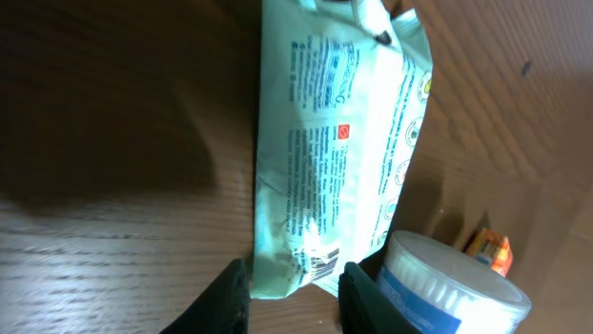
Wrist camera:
- I need to know which is nearer the camera, the surface at [434, 283] or the surface at [541, 136]. Return JSON.
- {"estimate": "surface at [434, 283]"}
- Find the real distance, not the image one, between the surface at [468, 93] and the surface at [561, 190]. In inches, please. A rough figure will do. Return JSON.
- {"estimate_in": 20}
- Roughly how much farther back than the surface at [51, 171] is the surface at [468, 93]? In inches, please. A rough figure will do. Return JSON.
- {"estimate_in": 5}
- Where along the depth axis is the surface at [148, 207], counting from the camera? In inches, please. A rough figure will do. Return JSON.
- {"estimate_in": 4}
